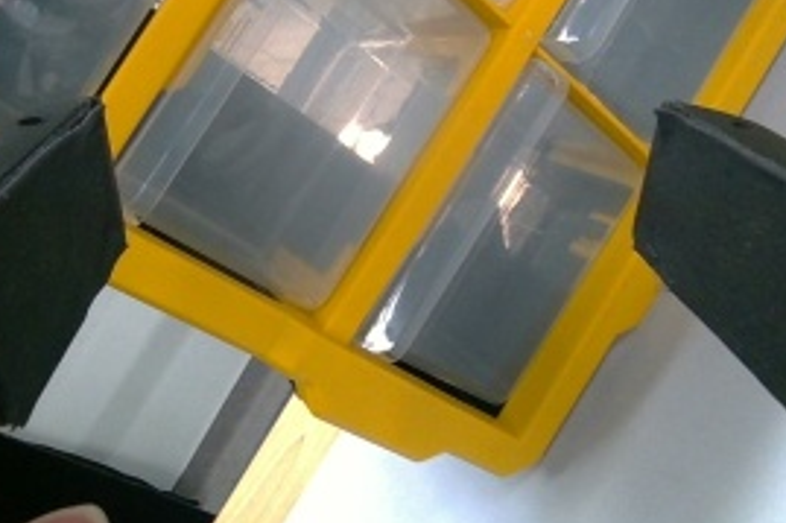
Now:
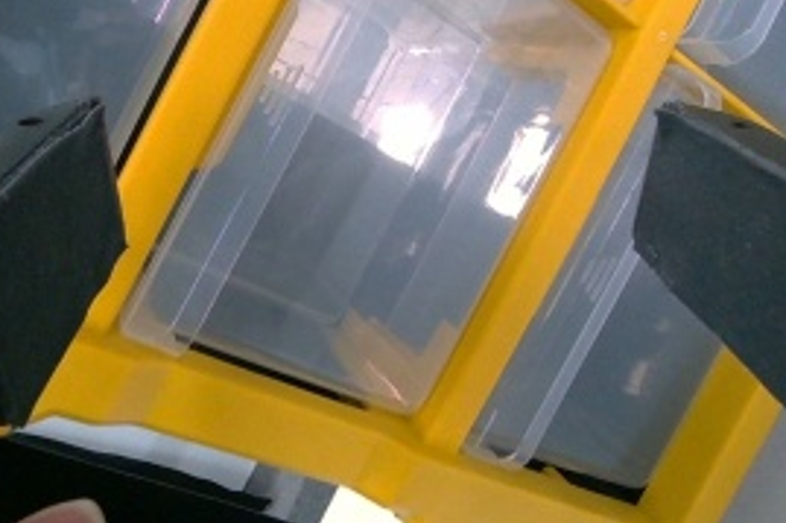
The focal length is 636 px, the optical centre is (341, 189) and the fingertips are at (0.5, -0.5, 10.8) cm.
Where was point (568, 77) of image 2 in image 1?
[456, 62]
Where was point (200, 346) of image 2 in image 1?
[149, 227]
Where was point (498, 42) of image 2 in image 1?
[406, 30]
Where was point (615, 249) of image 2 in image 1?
[480, 197]
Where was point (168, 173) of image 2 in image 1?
[140, 94]
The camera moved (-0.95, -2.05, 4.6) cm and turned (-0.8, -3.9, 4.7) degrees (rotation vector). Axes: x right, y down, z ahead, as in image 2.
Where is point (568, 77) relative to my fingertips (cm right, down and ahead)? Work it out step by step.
Same point in image 1: (456, 62)
Lens distortion: small
Without the rotation = (456, 62) rotated by (0.8, 3.9, -4.7) degrees = (490, 40)
Disparity in x = 490 - 568 = -78 px
Pixels from centre = 490 - 341 = 149 px
Depth = (focal length × move right - pixels from centre × move ahead) / disparity = (636 × (-0.95) - 149 × 4.6) / (-78) = (-604.2 - 685.4) / (-78) = -1289.6 / (-78) = 16.5 cm
Right of the camera = (x - centre x) × depth / focal length = (568 - 341) × 16.5 / 636 = 5.9 cm
Down from the camera = (y - centre y) × depth / focal length = (77 - 189) × 16.5 / 636 = -2.9 cm
Offset = (right, down, depth) - fingertips = (5.9, -2.9, 16.5) - (0.5, -0.5, 10.8) = (5.4, -2.4, 5.7) cm
Would the fingertips close on that exact spot? no
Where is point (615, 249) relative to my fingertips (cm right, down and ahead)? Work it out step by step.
Same point in image 1: (480, 197)
Lens distortion: small
Without the rotation = (480, 197) rotated by (0.8, 3.9, -4.7) degrees = (526, 175)
Disparity in x = 526 - 615 = -89 px
Pixels from centre = 526 - 341 = 185 px
Depth = (focal length × move right - pixels from centre × move ahead) / disparity = (636 × (-0.95) - 185 × 4.6) / (-89) = (-604.2 - 851) / (-89) = -1455.2 / (-89) = 16.4 cm
Right of the camera = (x - centre x) × depth / focal length = (615 - 341) × 16.4 / 636 = 7.1 cm
Down from the camera = (y - centre y) × depth / focal length = (249 - 189) × 16.4 / 636 = 1.5 cm
Offset = (right, down, depth) - fingertips = (7.1, 1.5, 16.4) - (0.5, -0.5, 10.8) = (6.6, 2.0, 5.6) cm
Would the fingertips close on that exact spot? no
